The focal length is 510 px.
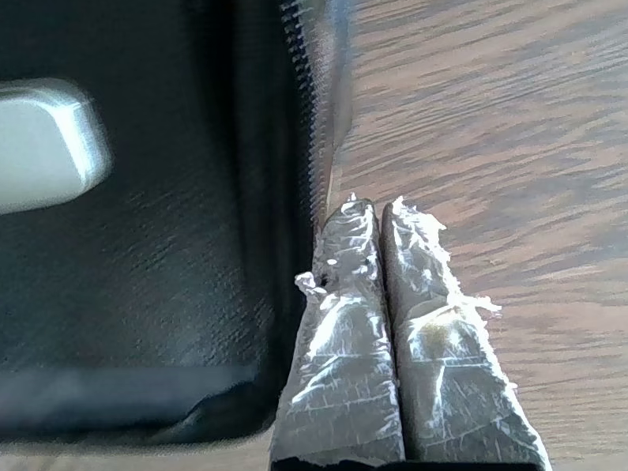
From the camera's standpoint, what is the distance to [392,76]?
260 millimetres

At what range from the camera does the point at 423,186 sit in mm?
296

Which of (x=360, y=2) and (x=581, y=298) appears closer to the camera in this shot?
(x=360, y=2)

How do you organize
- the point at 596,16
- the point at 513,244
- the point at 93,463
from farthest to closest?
the point at 93,463, the point at 513,244, the point at 596,16

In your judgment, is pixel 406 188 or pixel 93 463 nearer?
pixel 406 188

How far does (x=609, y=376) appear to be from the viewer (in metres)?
0.40

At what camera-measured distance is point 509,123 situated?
0.27m

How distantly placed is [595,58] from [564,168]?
62 millimetres

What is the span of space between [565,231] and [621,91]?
0.298 feet

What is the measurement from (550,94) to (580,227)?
94 millimetres

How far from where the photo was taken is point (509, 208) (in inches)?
11.99

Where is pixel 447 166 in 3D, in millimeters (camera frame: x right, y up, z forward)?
(75, 39, 288)

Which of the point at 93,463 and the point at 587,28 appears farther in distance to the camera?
the point at 93,463

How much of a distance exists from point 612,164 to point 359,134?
0.15 m

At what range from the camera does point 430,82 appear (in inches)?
10.29

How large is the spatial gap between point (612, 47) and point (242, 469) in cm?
45.5

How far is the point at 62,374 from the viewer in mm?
379

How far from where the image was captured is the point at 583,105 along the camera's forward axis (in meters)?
0.27

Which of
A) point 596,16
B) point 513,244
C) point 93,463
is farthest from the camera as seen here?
point 93,463

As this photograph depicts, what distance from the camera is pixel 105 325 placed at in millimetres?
343

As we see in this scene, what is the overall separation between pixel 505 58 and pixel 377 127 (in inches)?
2.84

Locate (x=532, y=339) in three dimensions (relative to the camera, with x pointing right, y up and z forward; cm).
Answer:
(16.3, -7.8, 37.4)

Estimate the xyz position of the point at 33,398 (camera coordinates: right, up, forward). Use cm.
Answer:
(-20.8, -12.2, 38.2)
